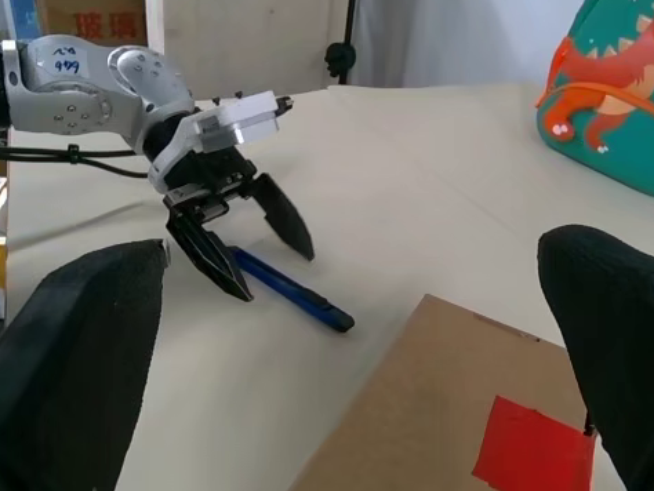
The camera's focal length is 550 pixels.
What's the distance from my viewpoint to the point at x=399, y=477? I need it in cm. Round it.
Looks like 20 cm.

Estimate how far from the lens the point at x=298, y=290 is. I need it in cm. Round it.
The depth is 37 cm.

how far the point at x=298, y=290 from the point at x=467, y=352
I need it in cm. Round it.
The distance is about 14 cm.

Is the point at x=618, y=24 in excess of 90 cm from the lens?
No.

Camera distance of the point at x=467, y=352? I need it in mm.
Looks like 261 mm.

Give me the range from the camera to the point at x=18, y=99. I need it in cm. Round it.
Somewhere near 32 cm.

